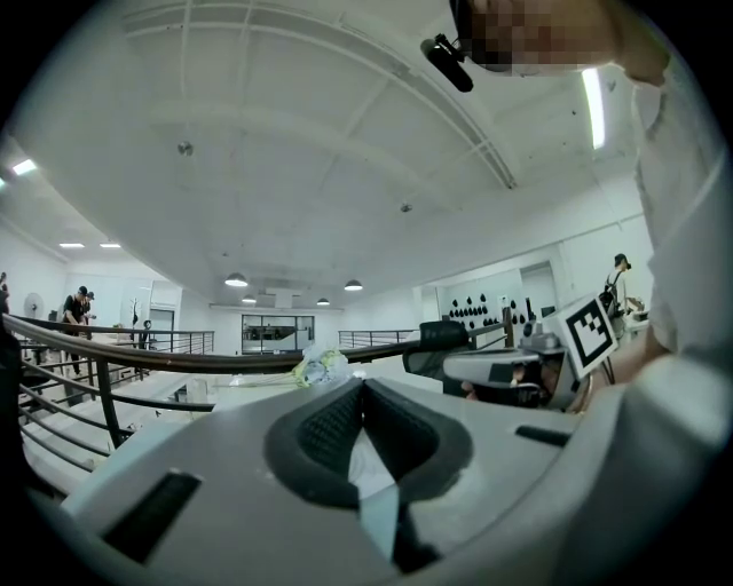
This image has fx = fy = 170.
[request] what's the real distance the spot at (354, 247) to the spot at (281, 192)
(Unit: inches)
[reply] It comes to 106.0 in.
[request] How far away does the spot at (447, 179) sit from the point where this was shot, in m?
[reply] Estimated at 2.699 m.
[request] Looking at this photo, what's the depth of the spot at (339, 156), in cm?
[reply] That's 222.7 cm.
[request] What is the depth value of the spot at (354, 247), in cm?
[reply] I'd say 513.3 cm.
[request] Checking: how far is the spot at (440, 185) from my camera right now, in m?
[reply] 2.876 m from the camera.
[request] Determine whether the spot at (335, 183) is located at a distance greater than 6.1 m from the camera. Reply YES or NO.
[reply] NO
